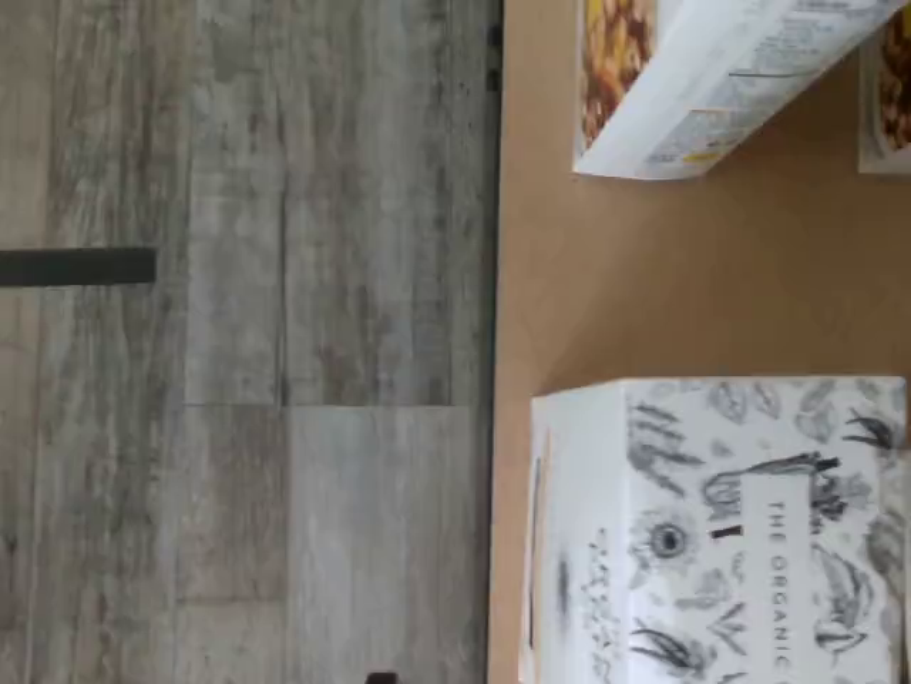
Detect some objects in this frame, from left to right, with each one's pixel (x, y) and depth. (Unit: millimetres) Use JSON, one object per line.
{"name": "white food box", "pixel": [668, 89], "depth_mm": 273}
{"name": "white food box", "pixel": [740, 530], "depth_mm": 184}

